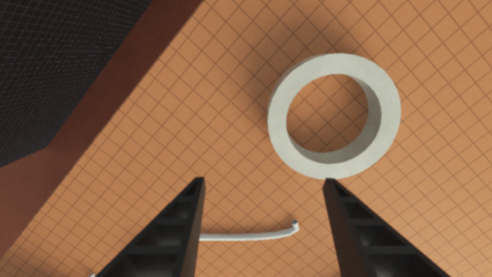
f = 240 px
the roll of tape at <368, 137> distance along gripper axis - 0.074 m
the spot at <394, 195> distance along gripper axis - 0.062 m
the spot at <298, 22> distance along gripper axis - 0.125 m
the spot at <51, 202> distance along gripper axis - 0.072 m
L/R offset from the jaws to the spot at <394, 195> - Right 0.136 m
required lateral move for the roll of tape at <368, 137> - Right
